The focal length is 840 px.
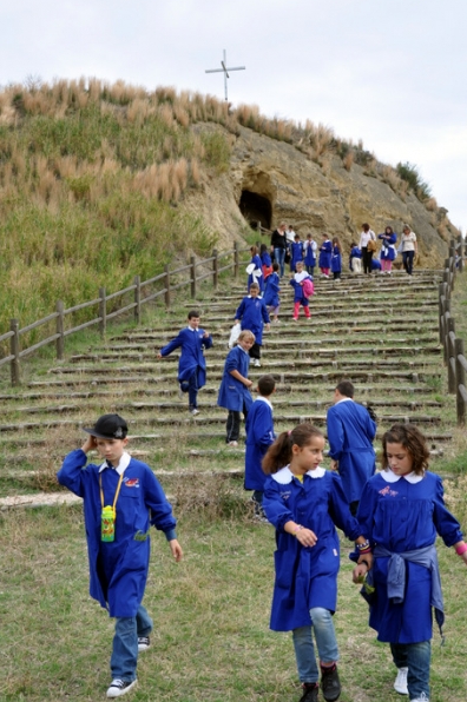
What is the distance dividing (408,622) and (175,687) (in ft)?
4.61

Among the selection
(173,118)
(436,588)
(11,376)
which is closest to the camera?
(436,588)

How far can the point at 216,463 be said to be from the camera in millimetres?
9215

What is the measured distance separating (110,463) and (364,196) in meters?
29.5

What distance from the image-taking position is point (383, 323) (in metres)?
16.3

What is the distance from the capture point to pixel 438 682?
4.55 metres

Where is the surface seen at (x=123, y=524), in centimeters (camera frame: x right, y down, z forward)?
(-60, 95, 459)

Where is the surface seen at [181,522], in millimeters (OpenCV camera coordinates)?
(-481, 1575, 7682)

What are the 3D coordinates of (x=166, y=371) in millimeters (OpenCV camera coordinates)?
(-1119, 347, 14090)

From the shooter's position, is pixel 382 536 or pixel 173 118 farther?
pixel 173 118

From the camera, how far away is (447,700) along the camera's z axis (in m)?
4.34

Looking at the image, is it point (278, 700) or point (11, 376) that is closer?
point (278, 700)

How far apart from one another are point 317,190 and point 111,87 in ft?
29.5

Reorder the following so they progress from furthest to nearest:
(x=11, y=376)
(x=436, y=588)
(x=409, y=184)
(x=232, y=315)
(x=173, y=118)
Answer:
(x=409, y=184), (x=173, y=118), (x=232, y=315), (x=11, y=376), (x=436, y=588)

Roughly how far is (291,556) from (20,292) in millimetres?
13402

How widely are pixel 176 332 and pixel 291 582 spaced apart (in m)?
12.9

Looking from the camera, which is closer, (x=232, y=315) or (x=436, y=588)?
(x=436, y=588)

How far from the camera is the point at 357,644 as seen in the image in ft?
17.0

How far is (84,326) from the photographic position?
16.3 m

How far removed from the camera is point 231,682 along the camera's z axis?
465cm

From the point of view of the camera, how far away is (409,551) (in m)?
4.14

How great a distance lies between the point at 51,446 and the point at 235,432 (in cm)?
214

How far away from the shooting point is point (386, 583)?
13.7 ft
